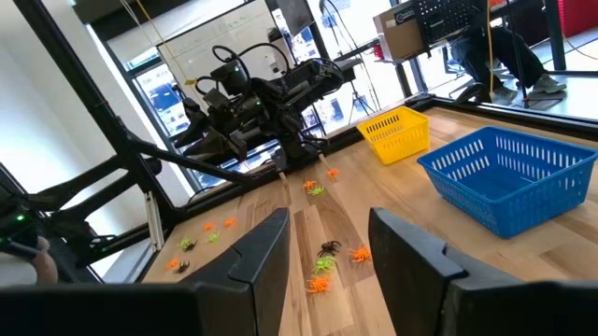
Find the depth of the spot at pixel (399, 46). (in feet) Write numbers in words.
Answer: eight feet
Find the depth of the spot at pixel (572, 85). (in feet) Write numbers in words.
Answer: eight feet
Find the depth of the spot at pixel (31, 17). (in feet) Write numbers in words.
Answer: two feet
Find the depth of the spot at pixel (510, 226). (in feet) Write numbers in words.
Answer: one foot
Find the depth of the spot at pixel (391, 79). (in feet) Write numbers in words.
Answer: ten feet
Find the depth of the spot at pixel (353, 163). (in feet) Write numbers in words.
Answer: two feet
